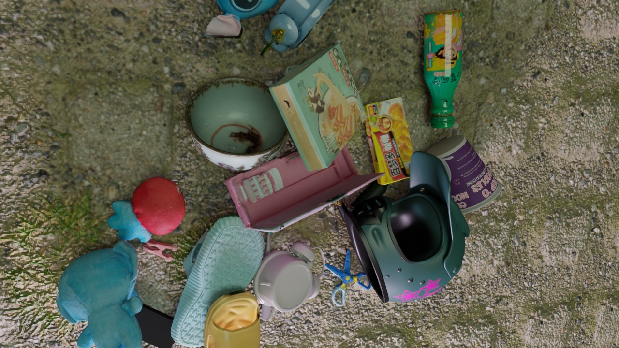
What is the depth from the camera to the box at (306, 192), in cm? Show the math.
Opposite edges: (237, 212), (351, 157)
True span parallel to the image plane ≈ 20.7 cm
Span in pixels = √((351 - 237)² + (212 - 157)²) = 127 px
Focal length ≈ 440 px
Depth = focal length × true span / span in pixels = 440 × 20.7 / 127 = 71.7 cm
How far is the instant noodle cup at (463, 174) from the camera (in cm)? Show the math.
Opposite edges: (443, 139), (486, 205)
True span parallel to the image plane ≈ 15.4 cm
Span in pixels = √((486 - 443)² + (205 - 139)²) = 79 px
Depth = focal length × true span / span in pixels = 440 × 15.4 / 79 = 85.8 cm
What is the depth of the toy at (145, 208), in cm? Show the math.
Opposite edges: (118, 235), (181, 192)
True span parallel to the image plane ≈ 12.4 cm
Span in pixels = √((181 - 118)² + (235 - 192)²) = 76 px
Depth = focal length × true span / span in pixels = 440 × 12.4 / 76 = 71.8 cm
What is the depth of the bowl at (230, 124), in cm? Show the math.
Opposite edges: (186, 124), (285, 124)
True span parallel to the image plane ≈ 15.7 cm
Span in pixels = 285 - 186 = 99 px
Depth = focal length × true span / span in pixels = 440 × 15.7 / 99 = 69.8 cm
